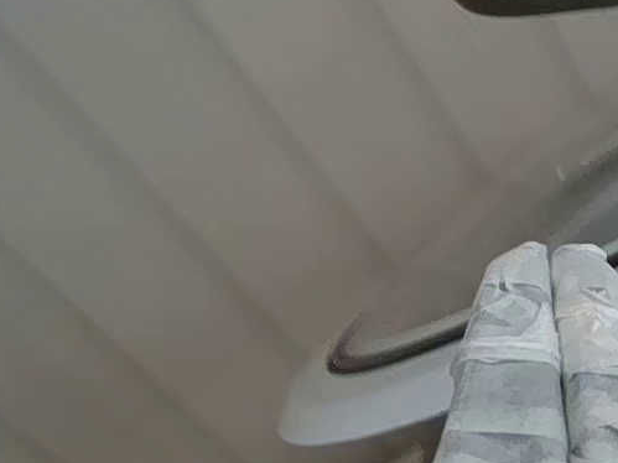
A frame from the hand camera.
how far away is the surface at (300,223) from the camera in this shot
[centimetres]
46.9 cm.
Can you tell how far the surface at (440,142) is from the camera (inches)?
18.2 in.
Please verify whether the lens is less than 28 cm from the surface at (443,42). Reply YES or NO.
NO.
